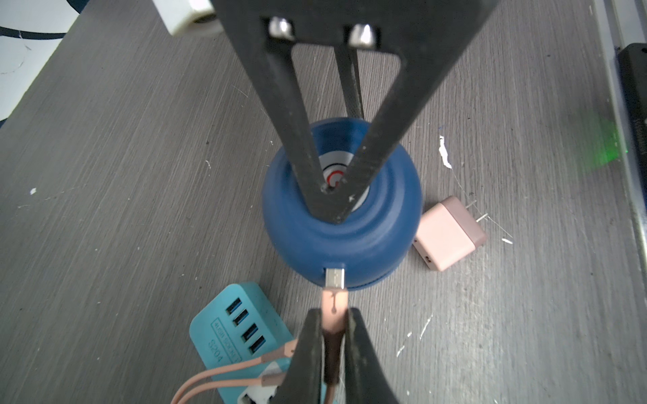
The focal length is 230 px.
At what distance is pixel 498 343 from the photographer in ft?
0.566

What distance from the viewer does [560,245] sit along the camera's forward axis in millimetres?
189

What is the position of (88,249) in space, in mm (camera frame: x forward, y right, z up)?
(230, -246, -53)

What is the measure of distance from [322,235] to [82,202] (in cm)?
30.9

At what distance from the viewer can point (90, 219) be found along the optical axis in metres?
0.240

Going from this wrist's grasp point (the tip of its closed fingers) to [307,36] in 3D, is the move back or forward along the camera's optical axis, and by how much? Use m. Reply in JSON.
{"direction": "back", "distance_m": 0.042}

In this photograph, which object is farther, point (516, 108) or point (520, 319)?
point (516, 108)

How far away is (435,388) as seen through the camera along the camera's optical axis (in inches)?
6.58

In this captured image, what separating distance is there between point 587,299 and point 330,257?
22.2 centimetres

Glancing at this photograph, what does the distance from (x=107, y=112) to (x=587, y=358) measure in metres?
0.529

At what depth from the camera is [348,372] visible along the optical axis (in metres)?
0.070

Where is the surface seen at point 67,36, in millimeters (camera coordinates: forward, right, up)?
(344, -400, 225)

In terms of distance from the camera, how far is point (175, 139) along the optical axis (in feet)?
0.858

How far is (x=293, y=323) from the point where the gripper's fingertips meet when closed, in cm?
11.0

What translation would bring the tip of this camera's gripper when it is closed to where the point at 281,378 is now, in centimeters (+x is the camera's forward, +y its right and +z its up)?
(5.1, -3.1, -6.1)

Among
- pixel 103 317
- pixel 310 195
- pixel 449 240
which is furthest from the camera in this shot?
pixel 103 317

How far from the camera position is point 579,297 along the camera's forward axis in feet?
0.581

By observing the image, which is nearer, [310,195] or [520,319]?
[310,195]

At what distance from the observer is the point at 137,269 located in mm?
218

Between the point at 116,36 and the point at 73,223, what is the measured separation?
265mm

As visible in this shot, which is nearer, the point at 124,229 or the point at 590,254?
the point at 590,254

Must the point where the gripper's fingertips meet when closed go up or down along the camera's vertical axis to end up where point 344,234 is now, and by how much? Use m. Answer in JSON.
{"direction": "up", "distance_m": 0.034}

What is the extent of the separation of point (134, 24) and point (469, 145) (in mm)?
484

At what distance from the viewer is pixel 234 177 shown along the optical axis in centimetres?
23.8

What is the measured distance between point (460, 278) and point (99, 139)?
417mm

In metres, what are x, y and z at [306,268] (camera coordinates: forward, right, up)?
(0.099, -0.010, -0.030)

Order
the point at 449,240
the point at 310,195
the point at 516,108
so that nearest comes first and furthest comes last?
the point at 310,195 → the point at 449,240 → the point at 516,108
